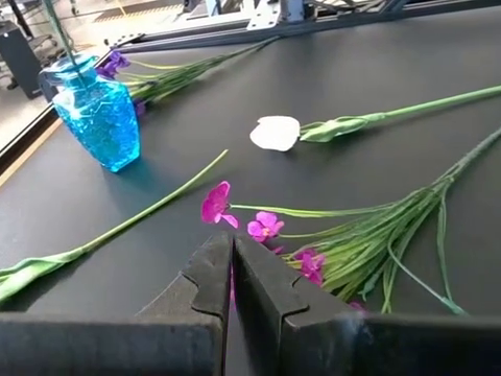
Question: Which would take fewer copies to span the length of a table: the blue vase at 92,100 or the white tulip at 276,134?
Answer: the blue vase

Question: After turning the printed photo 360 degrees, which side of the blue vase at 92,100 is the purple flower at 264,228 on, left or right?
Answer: right

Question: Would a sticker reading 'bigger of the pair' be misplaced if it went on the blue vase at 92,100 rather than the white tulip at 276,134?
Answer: no

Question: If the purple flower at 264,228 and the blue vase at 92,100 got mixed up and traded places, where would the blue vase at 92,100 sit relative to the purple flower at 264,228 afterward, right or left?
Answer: right

